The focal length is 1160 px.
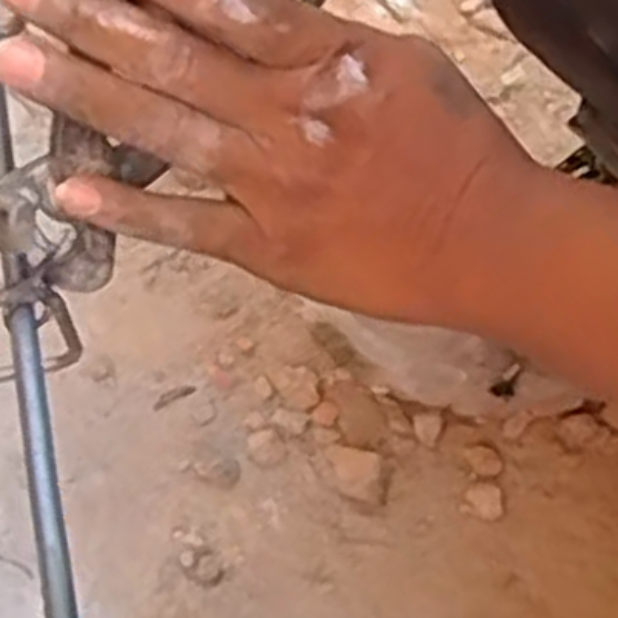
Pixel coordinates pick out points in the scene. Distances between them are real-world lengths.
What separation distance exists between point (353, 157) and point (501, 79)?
43.3 cm

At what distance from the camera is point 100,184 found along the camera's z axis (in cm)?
32.5

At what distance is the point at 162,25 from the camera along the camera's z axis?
31.3 centimetres

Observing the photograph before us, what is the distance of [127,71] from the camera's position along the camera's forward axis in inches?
12.51

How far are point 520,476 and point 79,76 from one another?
342 millimetres

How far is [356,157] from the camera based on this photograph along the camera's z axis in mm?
333

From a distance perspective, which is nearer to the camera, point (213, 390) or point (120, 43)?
point (120, 43)

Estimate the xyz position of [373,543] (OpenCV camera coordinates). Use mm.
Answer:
(30, 110, 548)

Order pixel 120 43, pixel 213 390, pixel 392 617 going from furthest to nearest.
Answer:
pixel 213 390 → pixel 392 617 → pixel 120 43

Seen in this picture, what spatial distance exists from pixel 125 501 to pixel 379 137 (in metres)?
0.273

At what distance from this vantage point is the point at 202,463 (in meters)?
0.557

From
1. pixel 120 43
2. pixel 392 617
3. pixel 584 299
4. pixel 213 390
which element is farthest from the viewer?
pixel 213 390

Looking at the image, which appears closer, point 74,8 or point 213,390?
point 74,8

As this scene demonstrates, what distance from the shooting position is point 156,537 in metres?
0.533

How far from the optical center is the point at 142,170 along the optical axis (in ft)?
1.165

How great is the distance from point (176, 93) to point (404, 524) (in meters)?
0.298

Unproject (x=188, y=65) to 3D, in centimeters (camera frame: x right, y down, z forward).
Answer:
(-3.3, -6.6, 31.6)

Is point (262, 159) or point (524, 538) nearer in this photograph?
point (262, 159)

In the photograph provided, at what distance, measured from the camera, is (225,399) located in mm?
580

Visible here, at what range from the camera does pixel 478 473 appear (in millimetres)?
575

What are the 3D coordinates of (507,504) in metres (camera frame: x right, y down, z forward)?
(0.096, 0.095, 0.567)

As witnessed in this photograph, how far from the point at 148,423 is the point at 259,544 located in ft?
0.273

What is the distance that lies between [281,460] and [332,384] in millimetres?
51
